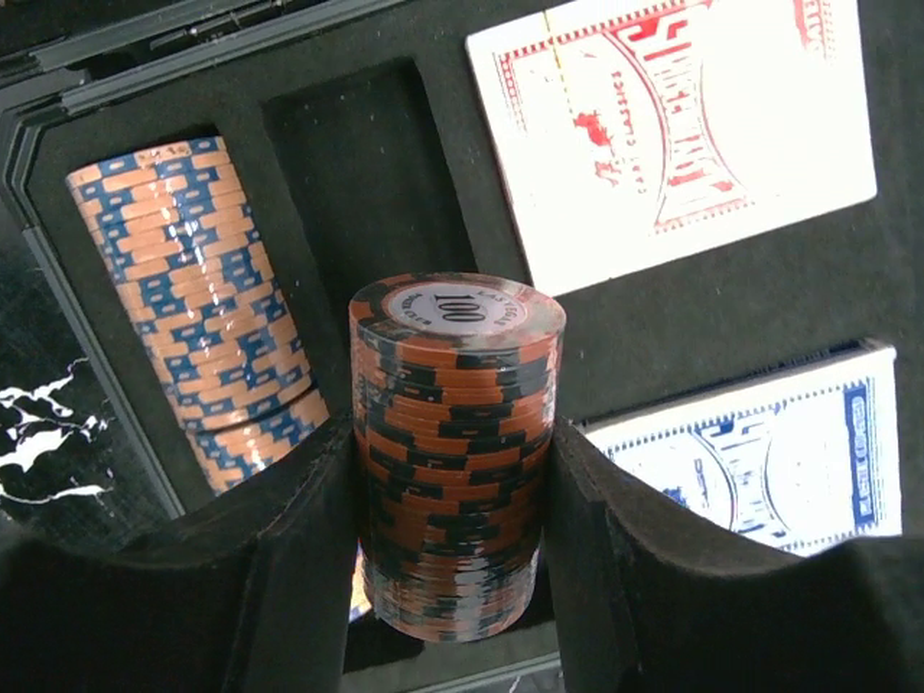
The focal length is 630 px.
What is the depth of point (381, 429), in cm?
10.8
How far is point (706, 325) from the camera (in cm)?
17.0
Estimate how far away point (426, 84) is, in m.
0.150
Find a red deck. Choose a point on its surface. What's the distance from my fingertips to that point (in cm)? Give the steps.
Where the fingertips would meet: pixel (450, 427), depth ≈ 14.9 cm
Red deck: pixel (669, 130), depth ≈ 15.1 cm
Forward = object depth - fingertip depth = 15.1 - 14.9 = 0.2 cm
Right of the fingertips ≈ 5.3 cm
Down from the fingertips ≈ -7.1 cm
Distance = √(forward² + right² + down²) = √(0.2² + 5.3² + (-7.1)²) = 8.9 cm
